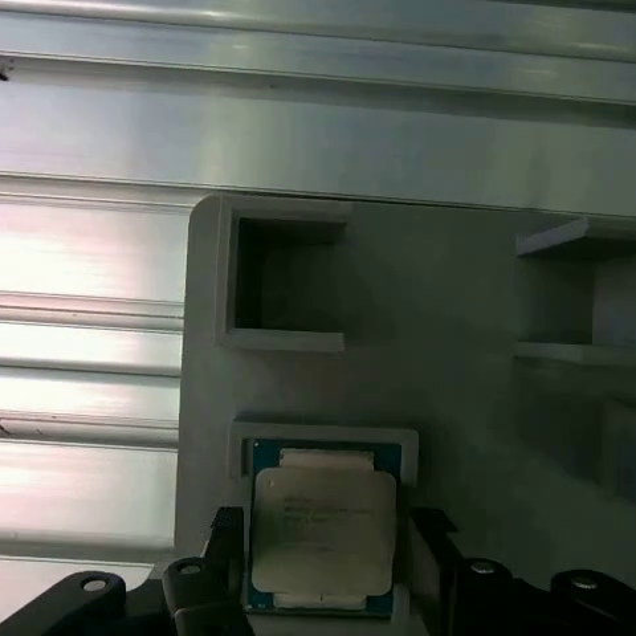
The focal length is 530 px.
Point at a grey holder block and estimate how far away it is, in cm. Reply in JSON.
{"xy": [611, 290], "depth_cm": 16.2}
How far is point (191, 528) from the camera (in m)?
0.168
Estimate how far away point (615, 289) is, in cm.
16.0
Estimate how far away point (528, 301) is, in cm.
17.2
